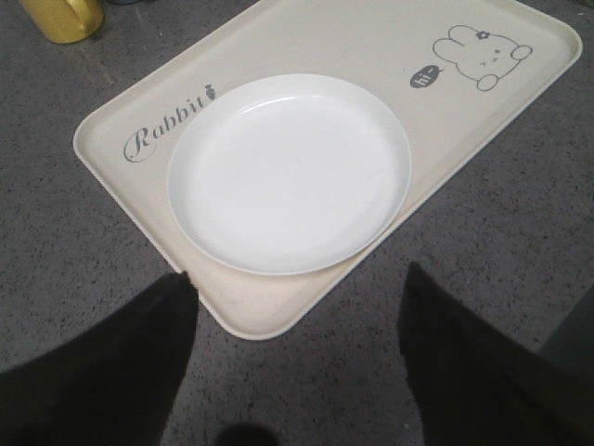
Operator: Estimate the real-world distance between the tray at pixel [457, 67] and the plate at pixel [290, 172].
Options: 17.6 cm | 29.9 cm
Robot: 17.6 cm
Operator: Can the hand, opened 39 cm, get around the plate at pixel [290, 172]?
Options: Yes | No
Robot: Yes
